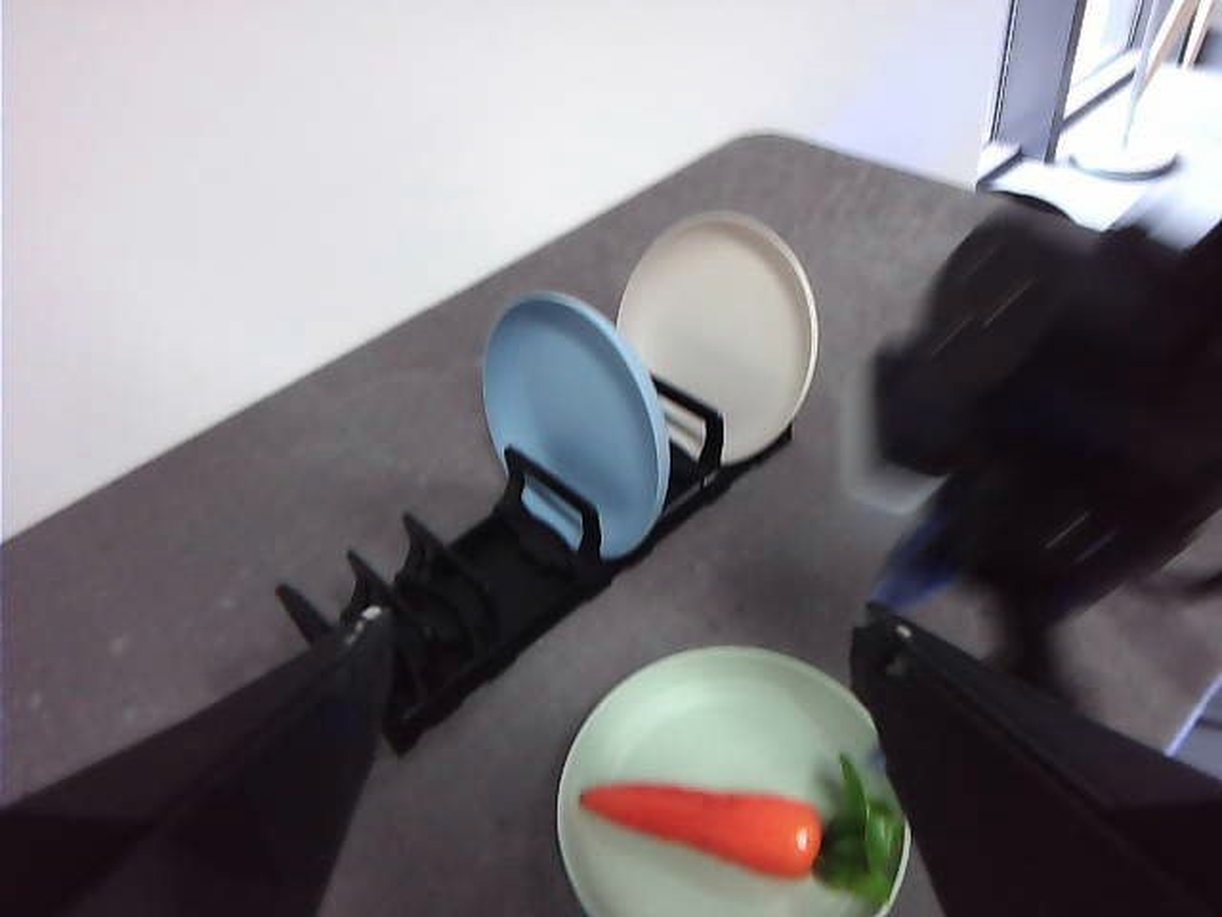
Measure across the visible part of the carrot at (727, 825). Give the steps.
Physical size ≈ 14.0 cm
Endpoints: (580, 796), (820, 844)
Size in the image = √((820 − 580)² + (844 − 796)²) = 245 px
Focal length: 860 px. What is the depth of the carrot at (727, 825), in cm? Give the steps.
Distance = focal length × physical size / size in the image = 860 × 14.0 / 245 = 49.1 cm
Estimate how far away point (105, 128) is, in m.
0.678
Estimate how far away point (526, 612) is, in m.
0.640
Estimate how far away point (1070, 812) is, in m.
0.081
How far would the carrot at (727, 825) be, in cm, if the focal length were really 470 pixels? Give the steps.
Distance = focal length × physical size / size in the image = 470 × 14.0 / 245 = 26.9 cm
